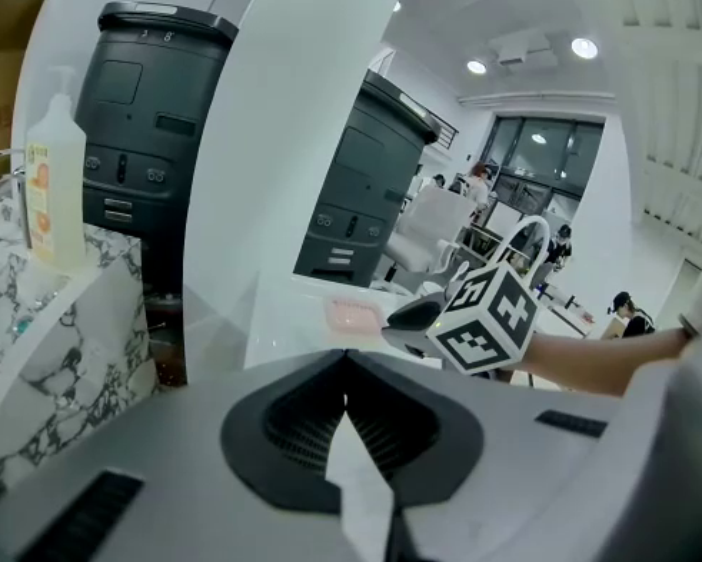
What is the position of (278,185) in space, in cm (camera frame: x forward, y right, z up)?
(31.5, -11.9, 15.4)

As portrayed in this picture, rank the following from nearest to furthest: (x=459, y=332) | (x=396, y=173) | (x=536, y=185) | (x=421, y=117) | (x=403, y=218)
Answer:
(x=459, y=332), (x=421, y=117), (x=396, y=173), (x=403, y=218), (x=536, y=185)

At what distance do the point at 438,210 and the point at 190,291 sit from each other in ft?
4.718

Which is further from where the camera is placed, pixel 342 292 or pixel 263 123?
pixel 342 292

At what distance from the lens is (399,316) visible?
0.325m

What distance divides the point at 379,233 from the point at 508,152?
6599 mm

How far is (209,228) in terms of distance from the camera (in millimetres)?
319

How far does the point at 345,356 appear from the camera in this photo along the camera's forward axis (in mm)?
105

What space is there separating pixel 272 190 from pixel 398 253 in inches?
39.82

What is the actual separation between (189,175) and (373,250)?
2.395 feet

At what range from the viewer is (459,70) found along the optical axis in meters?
3.737

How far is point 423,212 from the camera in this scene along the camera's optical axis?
1.436 meters

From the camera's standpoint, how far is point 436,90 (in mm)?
4443

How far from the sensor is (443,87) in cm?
443.3

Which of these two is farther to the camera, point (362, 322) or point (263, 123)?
point (362, 322)

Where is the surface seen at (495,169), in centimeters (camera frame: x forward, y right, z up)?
(500.5, 418.8, 302.4)

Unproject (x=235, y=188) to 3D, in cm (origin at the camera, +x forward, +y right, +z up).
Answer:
(29.6, -18.6, 14.5)

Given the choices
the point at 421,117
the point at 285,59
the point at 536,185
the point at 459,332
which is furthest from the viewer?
the point at 536,185

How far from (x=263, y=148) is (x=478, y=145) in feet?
24.175

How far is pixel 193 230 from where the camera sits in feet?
1.029

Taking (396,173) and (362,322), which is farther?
(396,173)

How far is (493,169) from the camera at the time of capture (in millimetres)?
5038

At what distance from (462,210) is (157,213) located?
1534mm
